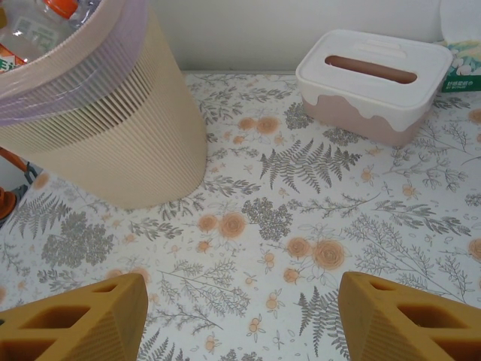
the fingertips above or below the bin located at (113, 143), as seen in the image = below
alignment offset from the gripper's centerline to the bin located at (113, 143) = left 153 millimetres, down 44 millimetres
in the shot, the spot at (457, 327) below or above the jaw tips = below
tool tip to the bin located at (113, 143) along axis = 264 millimetres
